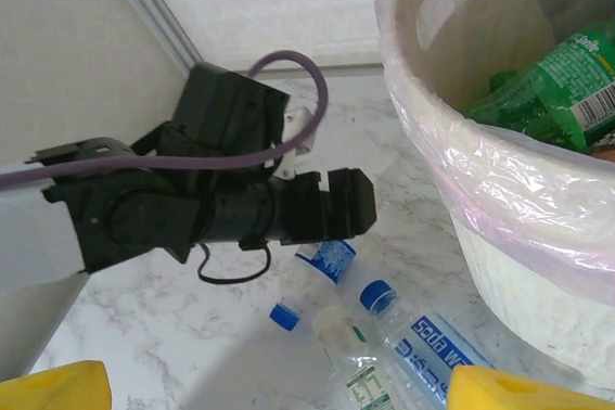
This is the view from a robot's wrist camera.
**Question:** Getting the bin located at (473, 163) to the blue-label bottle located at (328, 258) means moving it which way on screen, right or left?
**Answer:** left

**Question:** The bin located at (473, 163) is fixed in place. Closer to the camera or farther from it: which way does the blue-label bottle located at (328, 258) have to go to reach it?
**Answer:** closer

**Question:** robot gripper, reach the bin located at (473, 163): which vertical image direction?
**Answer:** up

